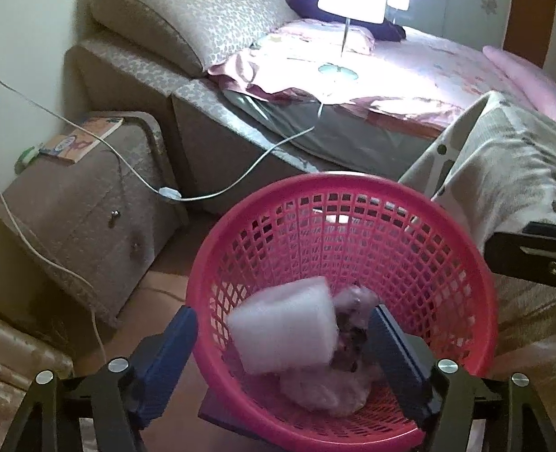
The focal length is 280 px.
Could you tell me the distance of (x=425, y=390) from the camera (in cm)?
6.2

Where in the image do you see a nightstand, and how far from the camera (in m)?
(100, 218), 0.567 m

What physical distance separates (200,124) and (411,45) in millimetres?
1126

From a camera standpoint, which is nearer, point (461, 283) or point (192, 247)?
point (461, 283)

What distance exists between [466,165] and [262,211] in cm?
21.0

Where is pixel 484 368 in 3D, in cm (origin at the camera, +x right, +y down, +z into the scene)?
(12.4, 8.3, 11.7)

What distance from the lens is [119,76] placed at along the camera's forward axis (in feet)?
1.976

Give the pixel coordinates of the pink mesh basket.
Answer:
(453, 255)

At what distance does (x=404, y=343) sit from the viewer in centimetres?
8.2

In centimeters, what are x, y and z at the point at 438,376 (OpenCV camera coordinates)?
(4.8, 4.4, 6.4)

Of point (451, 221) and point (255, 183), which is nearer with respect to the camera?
point (451, 221)

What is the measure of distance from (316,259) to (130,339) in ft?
2.196

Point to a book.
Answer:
[82,140]

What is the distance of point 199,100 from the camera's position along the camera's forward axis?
0.630m

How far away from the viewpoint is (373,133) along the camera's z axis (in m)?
0.589

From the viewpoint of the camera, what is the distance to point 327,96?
0.599 m

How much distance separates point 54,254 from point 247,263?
1.662ft

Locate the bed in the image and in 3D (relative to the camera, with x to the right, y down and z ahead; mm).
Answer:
(439, 69), at (583, -580, 782)

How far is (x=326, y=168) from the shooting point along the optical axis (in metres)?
0.656

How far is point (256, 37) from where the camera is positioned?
2.587ft

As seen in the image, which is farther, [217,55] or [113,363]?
[217,55]
